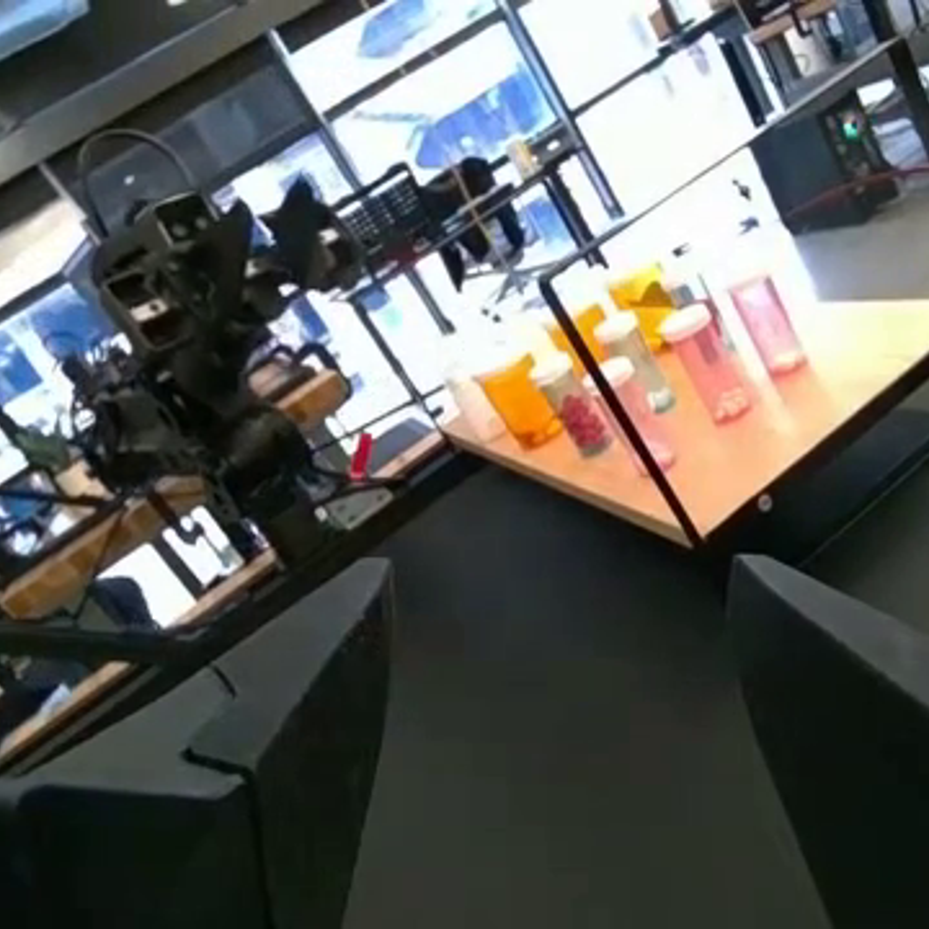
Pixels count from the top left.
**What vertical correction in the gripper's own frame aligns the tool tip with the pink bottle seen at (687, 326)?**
4.8 centimetres down.

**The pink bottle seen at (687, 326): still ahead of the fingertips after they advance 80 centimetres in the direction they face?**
No.

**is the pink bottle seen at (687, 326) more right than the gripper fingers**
Yes.

